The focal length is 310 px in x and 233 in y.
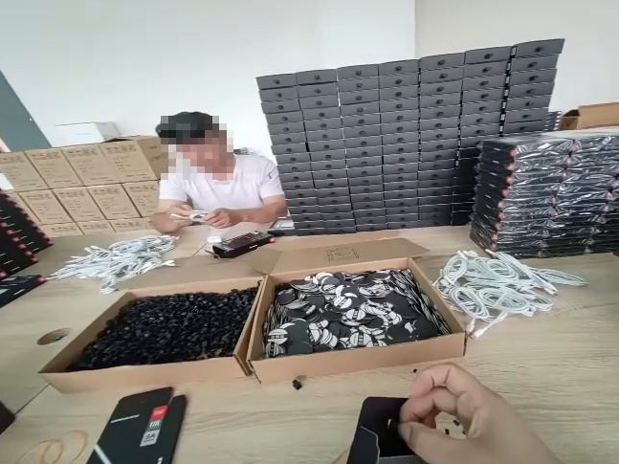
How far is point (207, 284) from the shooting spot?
2.264 feet

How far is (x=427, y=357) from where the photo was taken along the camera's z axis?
1.383 feet

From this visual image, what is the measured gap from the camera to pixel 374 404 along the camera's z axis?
22.0 centimetres

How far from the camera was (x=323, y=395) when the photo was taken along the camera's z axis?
1.350 feet

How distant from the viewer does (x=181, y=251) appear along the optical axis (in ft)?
3.428

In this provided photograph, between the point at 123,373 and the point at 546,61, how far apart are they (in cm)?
110.6

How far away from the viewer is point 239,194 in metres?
1.332

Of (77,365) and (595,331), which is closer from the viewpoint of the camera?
(595,331)

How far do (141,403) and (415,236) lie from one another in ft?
2.490

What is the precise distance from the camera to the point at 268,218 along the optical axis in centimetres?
114.1

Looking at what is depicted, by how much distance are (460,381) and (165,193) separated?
4.397 feet

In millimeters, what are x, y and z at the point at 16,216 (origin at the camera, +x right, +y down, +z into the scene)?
(-1053, -71, 1215)

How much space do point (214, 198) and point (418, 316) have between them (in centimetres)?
108.5

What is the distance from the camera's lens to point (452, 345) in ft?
1.354

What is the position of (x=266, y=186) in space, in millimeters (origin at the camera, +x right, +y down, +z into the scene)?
(-168, -247, 1275)

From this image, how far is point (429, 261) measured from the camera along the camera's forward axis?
0.703 meters

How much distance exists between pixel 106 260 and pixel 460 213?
110.7 cm

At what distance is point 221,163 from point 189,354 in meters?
0.898

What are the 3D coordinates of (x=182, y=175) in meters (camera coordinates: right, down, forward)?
(-0.485, -0.289, 1.250)
